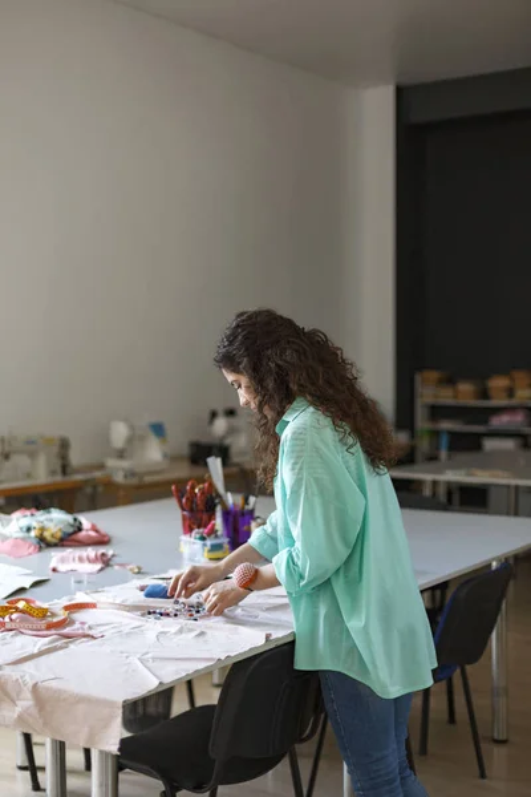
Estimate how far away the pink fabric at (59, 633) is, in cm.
238.1
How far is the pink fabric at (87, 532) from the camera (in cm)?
357.0
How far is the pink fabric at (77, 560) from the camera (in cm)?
324.0
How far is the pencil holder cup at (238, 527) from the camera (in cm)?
349.8
